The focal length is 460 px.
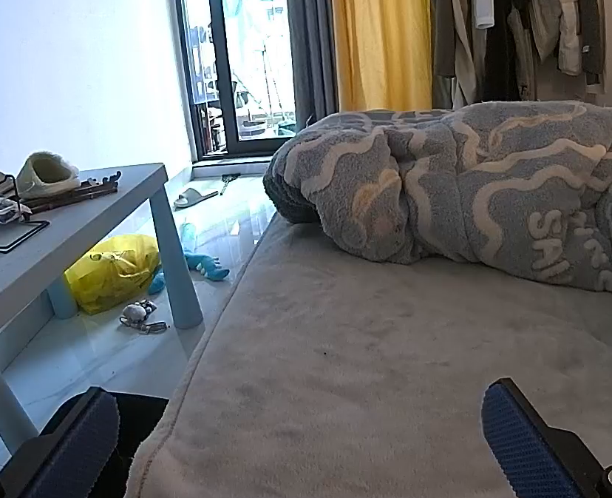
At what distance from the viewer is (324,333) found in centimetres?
42.3

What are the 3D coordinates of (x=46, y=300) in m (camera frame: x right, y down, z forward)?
(-0.836, 0.163, 1.291)

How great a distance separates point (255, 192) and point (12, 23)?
4.580 feet

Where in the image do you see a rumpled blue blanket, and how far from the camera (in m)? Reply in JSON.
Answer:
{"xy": [559, 208], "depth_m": 0.481}

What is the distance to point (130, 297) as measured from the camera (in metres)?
1.379

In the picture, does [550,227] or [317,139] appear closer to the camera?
[550,227]

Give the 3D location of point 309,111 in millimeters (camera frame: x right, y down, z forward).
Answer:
(17, -659, 2112)

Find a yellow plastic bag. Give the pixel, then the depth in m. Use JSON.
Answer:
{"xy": [112, 271], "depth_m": 1.341}

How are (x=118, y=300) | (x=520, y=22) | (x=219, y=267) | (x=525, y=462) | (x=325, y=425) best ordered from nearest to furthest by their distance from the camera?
(x=525, y=462), (x=325, y=425), (x=118, y=300), (x=219, y=267), (x=520, y=22)

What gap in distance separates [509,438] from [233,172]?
2549 mm

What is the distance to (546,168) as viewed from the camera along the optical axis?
1.628 ft

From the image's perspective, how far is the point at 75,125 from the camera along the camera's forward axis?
4.842 ft

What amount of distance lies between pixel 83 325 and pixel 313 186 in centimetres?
105.8

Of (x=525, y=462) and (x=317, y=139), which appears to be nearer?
(x=525, y=462)

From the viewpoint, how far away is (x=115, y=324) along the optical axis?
126.9 centimetres

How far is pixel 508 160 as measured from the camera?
0.528 meters

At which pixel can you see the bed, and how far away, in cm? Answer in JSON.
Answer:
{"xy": [375, 422], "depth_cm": 31.4}

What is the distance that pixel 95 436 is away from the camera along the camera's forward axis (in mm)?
90

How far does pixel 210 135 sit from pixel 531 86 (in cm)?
181.9

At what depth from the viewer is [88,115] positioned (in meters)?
1.562
